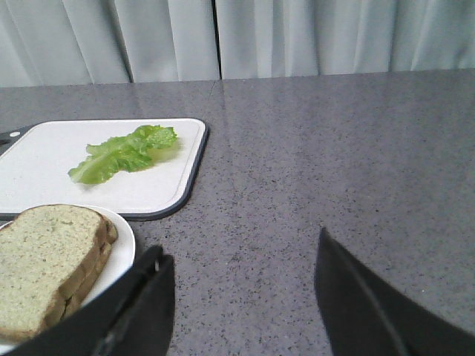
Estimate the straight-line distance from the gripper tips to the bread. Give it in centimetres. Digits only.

27.9

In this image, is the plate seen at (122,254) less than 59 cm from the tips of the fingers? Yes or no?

Yes

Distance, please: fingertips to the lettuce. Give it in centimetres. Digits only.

41.6

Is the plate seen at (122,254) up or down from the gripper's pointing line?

down

